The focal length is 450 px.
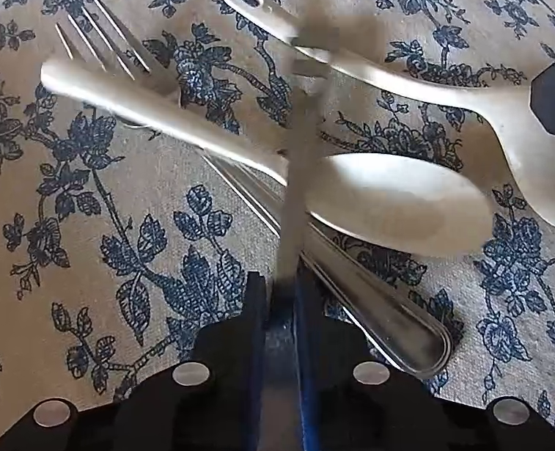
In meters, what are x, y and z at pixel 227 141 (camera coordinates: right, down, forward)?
(-0.017, -0.028, 0.147)

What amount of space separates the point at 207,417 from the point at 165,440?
0.038 ft

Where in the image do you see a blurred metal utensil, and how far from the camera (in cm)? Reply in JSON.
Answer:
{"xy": [303, 145], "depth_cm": 15.1}

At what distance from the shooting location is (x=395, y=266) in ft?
0.454

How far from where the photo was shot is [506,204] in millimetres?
147

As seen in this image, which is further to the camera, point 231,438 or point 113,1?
point 113,1

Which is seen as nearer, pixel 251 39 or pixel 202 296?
pixel 202 296

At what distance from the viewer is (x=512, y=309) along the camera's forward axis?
134mm

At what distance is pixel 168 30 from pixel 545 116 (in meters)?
0.143

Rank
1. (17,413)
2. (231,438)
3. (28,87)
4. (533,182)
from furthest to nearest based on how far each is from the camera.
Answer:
1. (28,87)
2. (533,182)
3. (17,413)
4. (231,438)

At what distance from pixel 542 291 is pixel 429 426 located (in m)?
0.096

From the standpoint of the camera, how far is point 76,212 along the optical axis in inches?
5.51

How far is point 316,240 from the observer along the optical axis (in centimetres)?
13.9

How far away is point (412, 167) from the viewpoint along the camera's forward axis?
0.142 meters

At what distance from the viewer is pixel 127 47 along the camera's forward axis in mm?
164

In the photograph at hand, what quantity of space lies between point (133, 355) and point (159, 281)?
24mm

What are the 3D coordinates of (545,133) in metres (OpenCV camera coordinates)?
(0.092, -0.029, 0.133)

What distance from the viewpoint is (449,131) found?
6.15 inches
